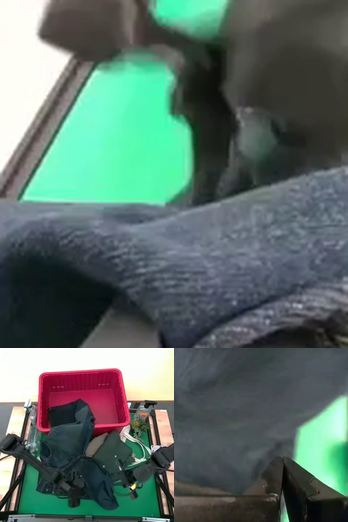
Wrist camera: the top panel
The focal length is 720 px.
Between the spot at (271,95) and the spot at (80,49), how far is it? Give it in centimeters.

7.8 cm or so.

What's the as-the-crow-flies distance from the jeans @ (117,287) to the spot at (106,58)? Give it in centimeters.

approx 19.8 cm

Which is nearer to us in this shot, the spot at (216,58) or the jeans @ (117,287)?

That's the jeans @ (117,287).

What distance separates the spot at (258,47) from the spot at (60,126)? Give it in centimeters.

The distance is about 28.1 cm.

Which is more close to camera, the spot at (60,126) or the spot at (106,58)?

The closer one is the spot at (106,58).

